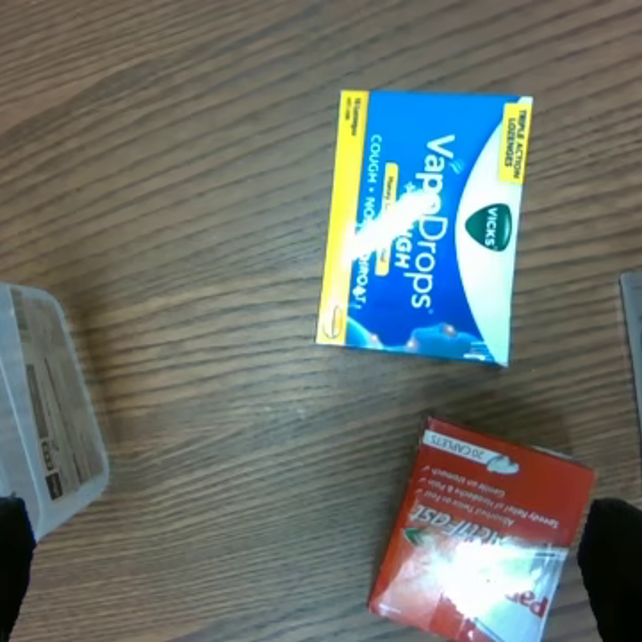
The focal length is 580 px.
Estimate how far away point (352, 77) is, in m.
0.277
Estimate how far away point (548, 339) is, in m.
0.261
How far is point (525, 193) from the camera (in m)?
0.264
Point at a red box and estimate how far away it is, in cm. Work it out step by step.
Location: (494, 500)
Edge pixels: (399, 513), (562, 565)
Size in pixels = √((562 - 399)² + (565 - 513)²) = 171 px
Real size ≈ 6.7 cm
Depth = focal length × real size / size in pixels = 580 × 6.7 / 171 = 22.7 cm
